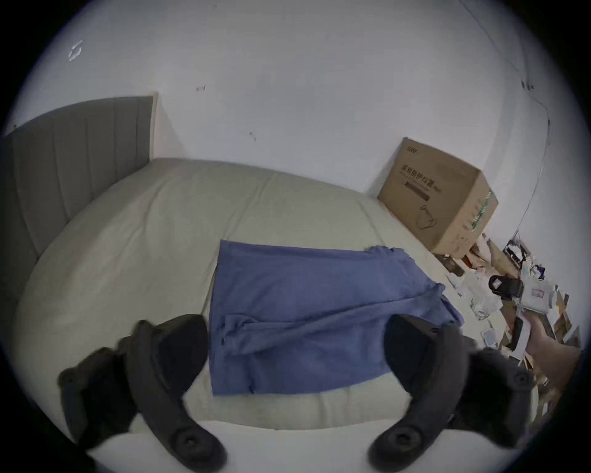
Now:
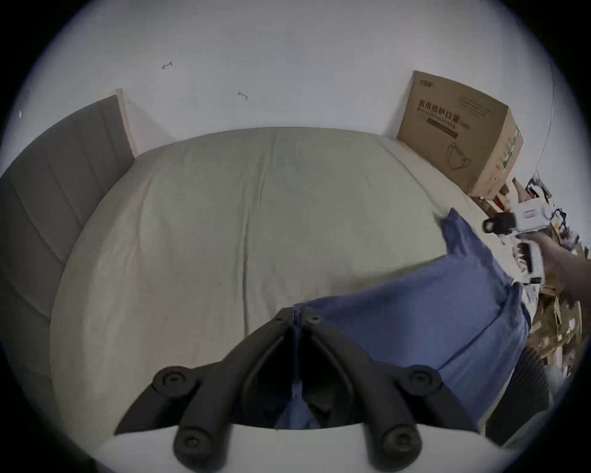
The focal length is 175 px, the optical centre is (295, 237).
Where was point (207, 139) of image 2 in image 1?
[214, 166]
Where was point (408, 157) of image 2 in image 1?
[380, 215]
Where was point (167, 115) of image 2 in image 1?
[188, 133]
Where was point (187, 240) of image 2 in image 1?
[182, 236]
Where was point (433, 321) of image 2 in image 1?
[355, 335]
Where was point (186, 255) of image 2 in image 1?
[179, 245]
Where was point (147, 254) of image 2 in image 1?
[149, 237]
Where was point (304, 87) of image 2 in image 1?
[303, 141]
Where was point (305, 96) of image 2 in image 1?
[303, 149]
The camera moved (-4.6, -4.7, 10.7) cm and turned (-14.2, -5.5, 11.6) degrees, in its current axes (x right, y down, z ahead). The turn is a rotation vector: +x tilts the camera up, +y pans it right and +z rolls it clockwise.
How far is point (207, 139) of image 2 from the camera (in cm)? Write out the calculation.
In image 1: (214, 166)
Lens distortion: too large to triangulate
Estimated depth ≈ 60.4 cm
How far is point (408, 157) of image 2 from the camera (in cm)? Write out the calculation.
In image 1: (380, 215)
Lens distortion: too large to triangulate
Estimated depth ≈ 65.0 cm
